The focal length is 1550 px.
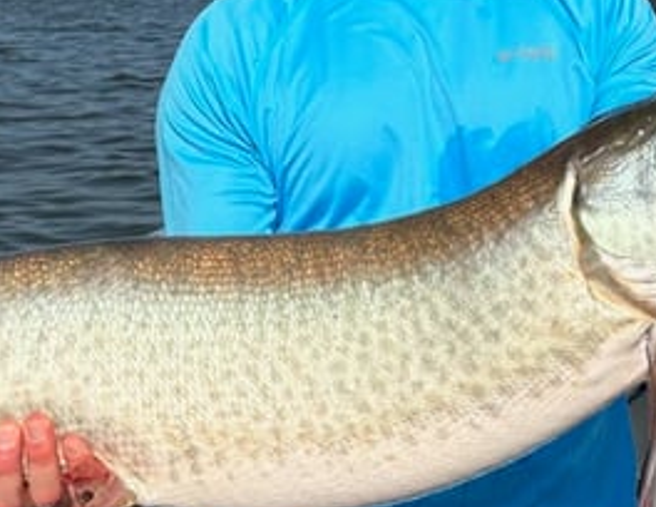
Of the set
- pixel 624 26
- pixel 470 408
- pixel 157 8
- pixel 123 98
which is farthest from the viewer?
pixel 157 8

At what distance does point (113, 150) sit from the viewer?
17437 mm

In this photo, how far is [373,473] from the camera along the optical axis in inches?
95.7

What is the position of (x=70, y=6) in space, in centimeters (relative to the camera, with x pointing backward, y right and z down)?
(-5212, -874, -843)

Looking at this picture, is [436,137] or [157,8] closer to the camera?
[436,137]

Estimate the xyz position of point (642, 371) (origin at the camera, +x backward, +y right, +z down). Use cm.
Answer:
(-239, 47, 18)

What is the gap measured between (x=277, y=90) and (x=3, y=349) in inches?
27.3

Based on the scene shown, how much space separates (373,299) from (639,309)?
0.39 metres

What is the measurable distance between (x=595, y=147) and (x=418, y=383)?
44 centimetres

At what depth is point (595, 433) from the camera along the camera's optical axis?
2816 millimetres

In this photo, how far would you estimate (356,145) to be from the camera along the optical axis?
2.74 meters

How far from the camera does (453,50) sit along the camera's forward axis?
109 inches

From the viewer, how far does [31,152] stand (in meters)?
17.5

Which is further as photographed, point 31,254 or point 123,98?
point 123,98

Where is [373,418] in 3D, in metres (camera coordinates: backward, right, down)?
(-2.41, 0.07, 0.26)

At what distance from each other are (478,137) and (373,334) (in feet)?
1.73

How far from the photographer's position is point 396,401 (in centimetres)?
240

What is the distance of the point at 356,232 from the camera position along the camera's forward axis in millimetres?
2468

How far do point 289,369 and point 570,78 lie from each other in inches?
31.1

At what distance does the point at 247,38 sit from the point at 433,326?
2.36ft

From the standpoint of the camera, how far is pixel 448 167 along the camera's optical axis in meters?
2.76

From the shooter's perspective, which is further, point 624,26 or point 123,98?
point 123,98

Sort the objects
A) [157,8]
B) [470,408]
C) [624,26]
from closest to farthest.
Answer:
[470,408]
[624,26]
[157,8]
